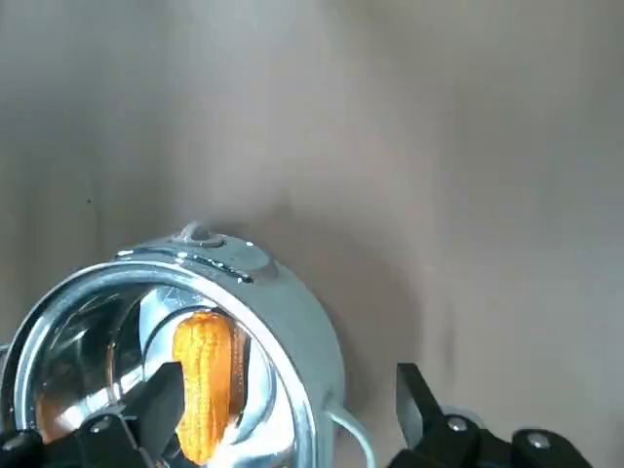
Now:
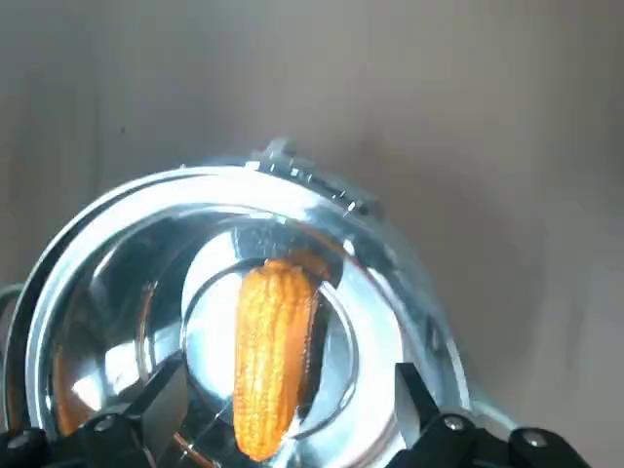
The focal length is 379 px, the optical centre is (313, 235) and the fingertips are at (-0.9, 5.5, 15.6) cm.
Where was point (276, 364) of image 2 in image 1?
[203, 391]
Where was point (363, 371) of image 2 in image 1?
[279, 390]
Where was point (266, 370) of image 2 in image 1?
[196, 395]
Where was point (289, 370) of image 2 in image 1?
[215, 395]
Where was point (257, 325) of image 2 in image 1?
[187, 363]
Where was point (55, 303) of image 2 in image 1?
[35, 355]
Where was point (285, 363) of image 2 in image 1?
[210, 389]
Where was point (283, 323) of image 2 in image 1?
[205, 359]
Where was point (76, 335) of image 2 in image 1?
[55, 380]
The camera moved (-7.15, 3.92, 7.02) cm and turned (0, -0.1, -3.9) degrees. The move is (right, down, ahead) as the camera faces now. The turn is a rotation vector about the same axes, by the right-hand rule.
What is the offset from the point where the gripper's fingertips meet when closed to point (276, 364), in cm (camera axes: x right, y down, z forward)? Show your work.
Match in image 1: (203, 391)
Lens distortion: small
With the camera's turn undone = (203, 391) rotated by (0, 0.1, 3.9) degrees = (193, 383)
Disparity in x = 193 - 276 = -83 px
Pixels from centre = 193 - 313 = -120 px
Depth = (focal length * move right - pixels from centre * move ahead) / disparity = (379 * (-7.15) - (-120) * 7.02) / (-83) = (-2709.85 - (-842.4)) / (-83) = -1867.45 / (-83) = 22.5 cm
Right of the camera = (x - centre x) * depth / focal length = (276 - 313) * 22.5 / 379 = -2.2 cm
Down from the camera = (y - centre y) * depth / focal length = (364 - 235) * 22.5 / 379 = 7.7 cm
Offset = (right, down, depth) - fingertips = (-2.2, 7.7, 22.5) - (-0.9, 5.5, 15.6) = (-1.3, 2.2, 6.9) cm
Between the fingers? no
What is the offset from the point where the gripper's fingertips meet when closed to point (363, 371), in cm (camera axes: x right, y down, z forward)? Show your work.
Match in image 1: (279, 390)
Lens distortion: small
With the camera's turn undone = (279, 390) rotated by (0, 0.1, 3.9) degrees = (269, 387)
Disparity in x = 269 - 363 = -94 px
Pixels from centre = 269 - 313 = -44 px
Depth = (focal length * move right - pixels from centre * move ahead) / disparity = (379 * (-7.15) - (-44) * 7.02) / (-94) = (-2709.85 - (-308.88)) / (-94) = -2400.97 / (-94) = 25.5 cm
Right of the camera = (x - centre x) * depth / focal length = (363 - 313) * 25.5 / 379 = 3.4 cm
Down from the camera = (y - centre y) * depth / focal length = (371 - 235) * 25.5 / 379 = 9.2 cm
Offset = (right, down, depth) - fingertips = (3.4, 9.2, 25.5) - (-0.9, 5.5, 15.6) = (4.3, 3.7, 9.9) cm
Between the fingers? no
